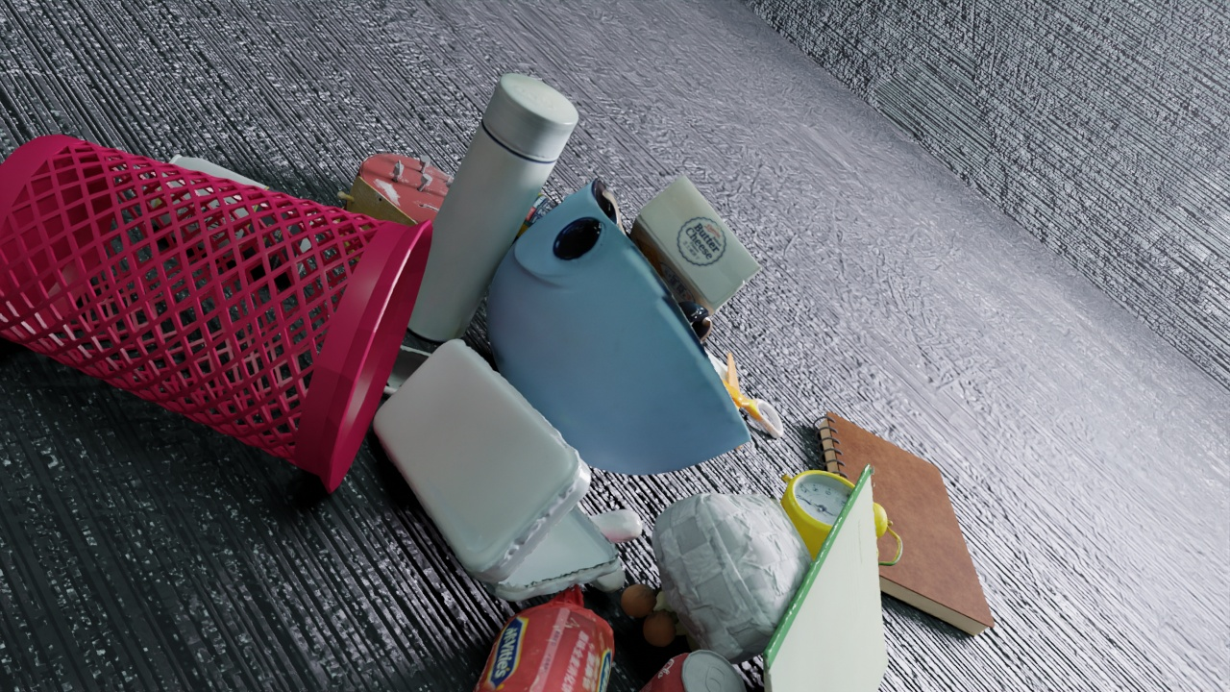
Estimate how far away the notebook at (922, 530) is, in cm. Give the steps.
Opposite edges: (827, 413), (992, 625)
Actual span across the line of sight ≈ 27.3 cm
Span in pixels = sqrt((992 - 827)^2 + (625 - 413)^2) = 269 px
Focal length ≈ 880 px
Distance from the camera = focal length * actual span / span in pixels = 880 * 27.3 / 269 = 89.3 cm
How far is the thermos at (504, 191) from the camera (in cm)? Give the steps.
Opposite edges: (545, 82), (418, 336)
Actual span across the line of sight ≈ 23.0 cm
Span in pixels = sqrt((545 - 418)^2 + (336 - 82)^2) = 284 px
Distance from the camera = focal length * actual span / span in pixels = 880 * 23.0 / 284 = 71.3 cm
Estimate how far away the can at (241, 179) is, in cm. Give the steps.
Opposite edges: (172, 156), (304, 269)
Actual span across the line of sight ≈ 13.6 cm
Span in pixels = sqrt((304 - 172)^2 + (269 - 156)^2) = 174 px
Distance from the camera = focal length * actual span / span in pixels = 880 * 13.6 / 174 = 68.8 cm
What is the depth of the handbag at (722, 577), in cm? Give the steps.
Opposite edges: (732, 494), (732, 663)
Actual span across the line of sight ≈ 11.6 cm
Span in pixels = 663 - 494 = 169 px
Distance from the camera = focal length * actual span / span in pixels = 880 * 11.6 / 169 = 60.4 cm
